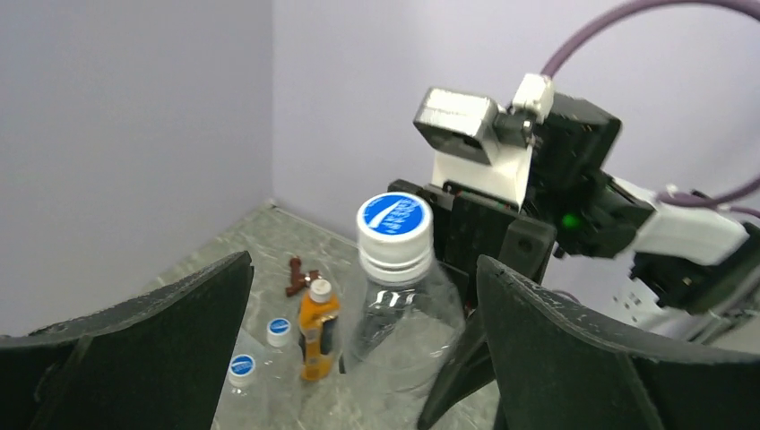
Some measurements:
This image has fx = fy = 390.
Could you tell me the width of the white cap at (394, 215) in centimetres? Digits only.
3.0

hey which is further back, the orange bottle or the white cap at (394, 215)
orange bottle

